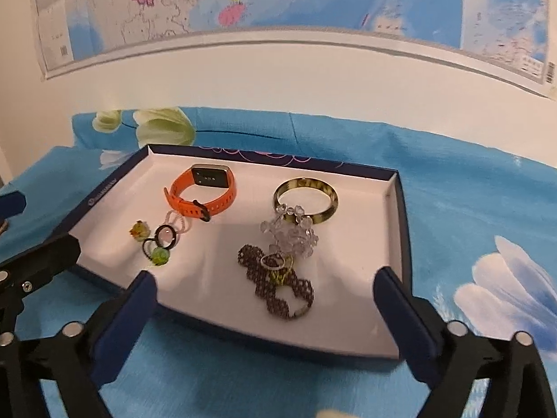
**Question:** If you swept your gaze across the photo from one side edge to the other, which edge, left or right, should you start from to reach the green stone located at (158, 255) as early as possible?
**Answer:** left

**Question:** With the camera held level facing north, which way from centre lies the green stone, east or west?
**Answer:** west

